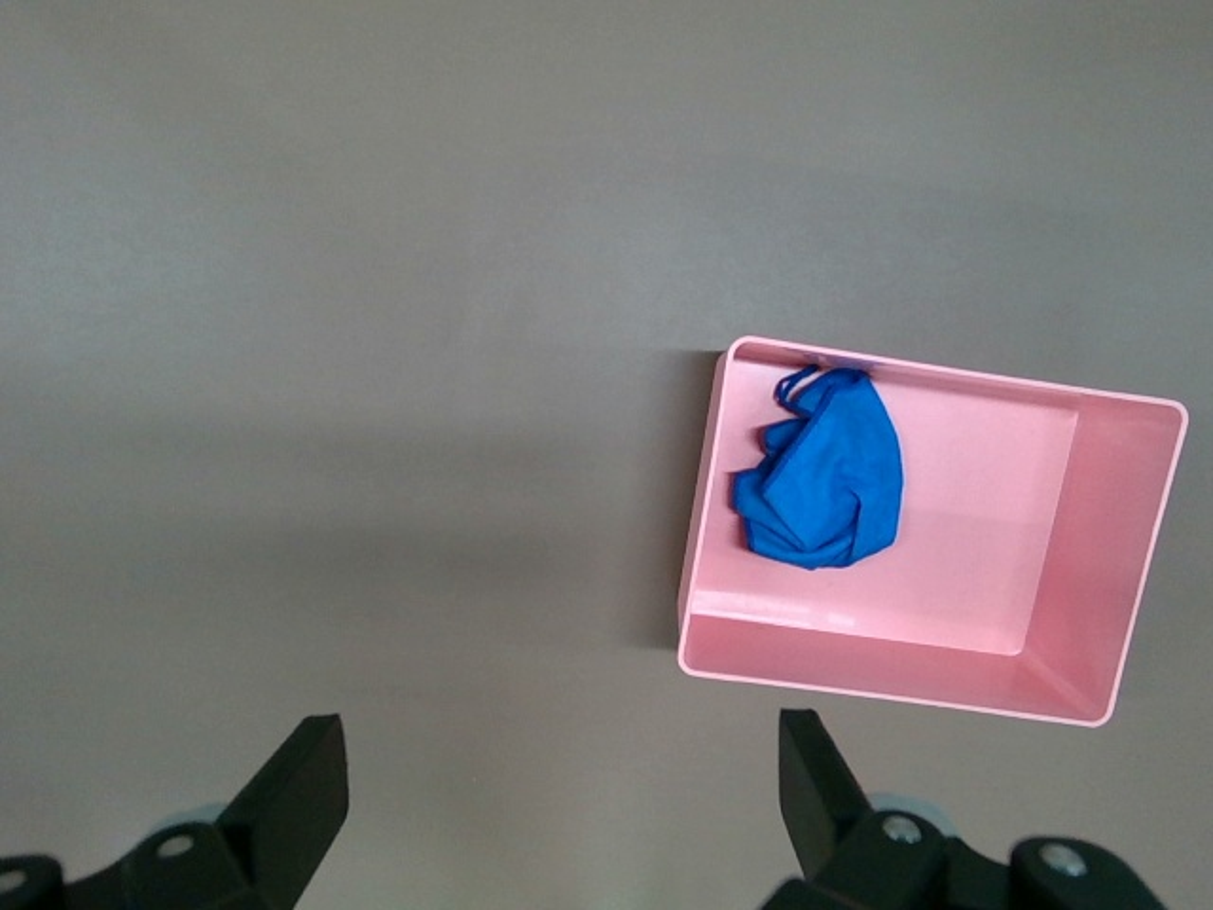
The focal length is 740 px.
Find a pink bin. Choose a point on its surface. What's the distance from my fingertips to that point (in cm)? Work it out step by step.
Where the fingertips would meet: at (562, 725), depth ≈ 16.4 cm
Pink bin: at (1062, 550), depth ≈ 60.2 cm
Forward = object depth - fingertip depth = 60.2 - 16.4 = 43.8 cm
Right of the fingertips ≈ 38.4 cm
Down from the fingertips ≈ 1.7 cm
Distance = √(forward² + right² + down²) = √(43.8² + 38.4² + 1.7²) = 58.3 cm
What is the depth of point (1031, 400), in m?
0.590
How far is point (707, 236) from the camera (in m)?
0.580
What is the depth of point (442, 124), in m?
0.566
